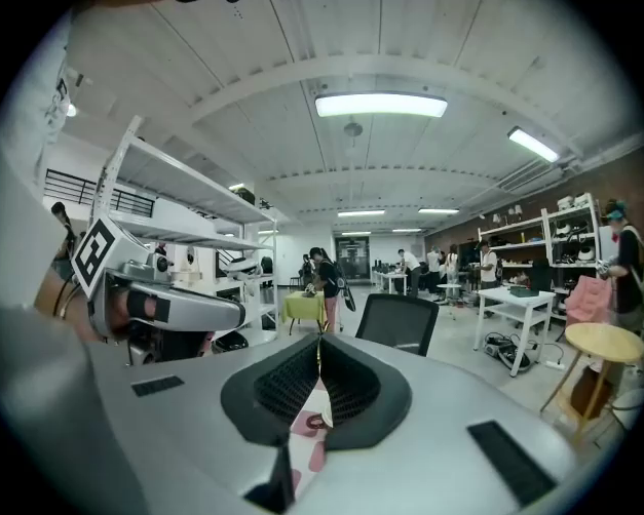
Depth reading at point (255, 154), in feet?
Looks like 6.7 ft.
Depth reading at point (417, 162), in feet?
That's 7.4 ft.
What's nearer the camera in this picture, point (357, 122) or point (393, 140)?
Point (357, 122), by the look of it.
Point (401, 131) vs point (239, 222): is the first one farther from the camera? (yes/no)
No.
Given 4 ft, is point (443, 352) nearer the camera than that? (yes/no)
No.
